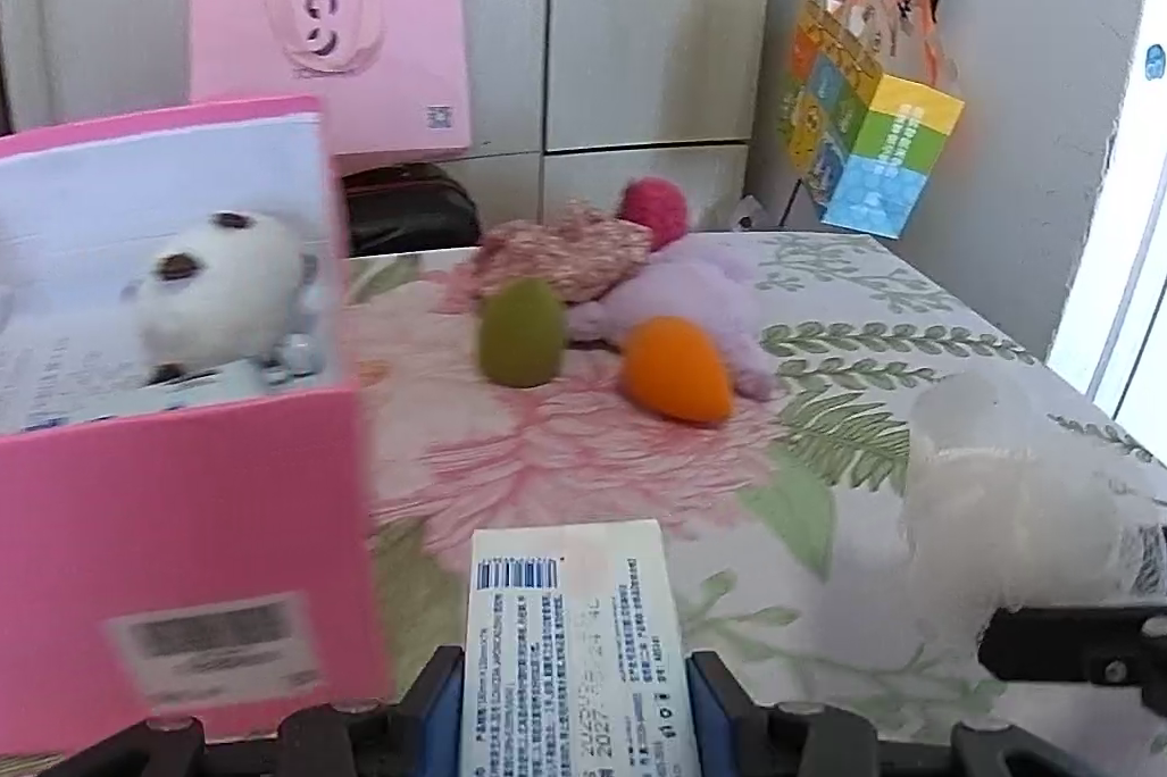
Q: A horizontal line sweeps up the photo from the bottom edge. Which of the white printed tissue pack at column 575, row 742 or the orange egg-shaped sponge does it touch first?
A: the white printed tissue pack
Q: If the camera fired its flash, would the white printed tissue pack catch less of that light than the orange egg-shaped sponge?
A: no
